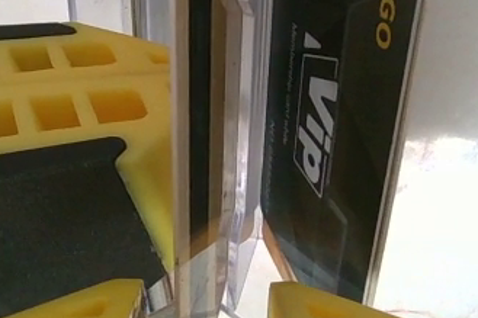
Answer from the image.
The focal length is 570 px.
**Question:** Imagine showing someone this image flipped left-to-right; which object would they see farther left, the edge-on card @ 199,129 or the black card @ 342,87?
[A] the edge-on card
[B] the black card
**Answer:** B

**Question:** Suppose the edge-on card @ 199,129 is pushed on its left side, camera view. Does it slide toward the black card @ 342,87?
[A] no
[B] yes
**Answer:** B

